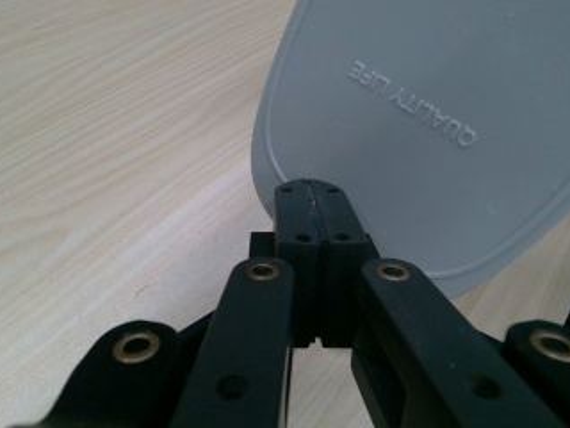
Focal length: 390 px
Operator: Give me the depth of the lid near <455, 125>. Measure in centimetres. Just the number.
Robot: 10.5
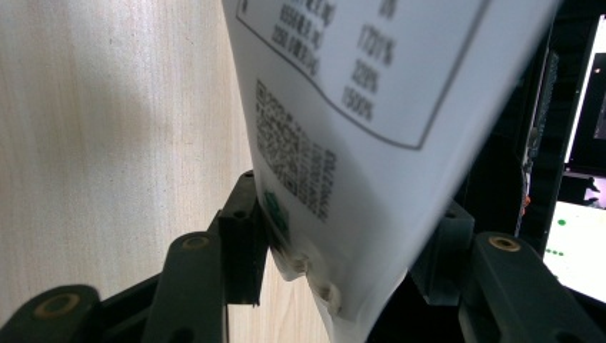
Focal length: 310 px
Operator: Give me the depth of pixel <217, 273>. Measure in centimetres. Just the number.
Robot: 6.1
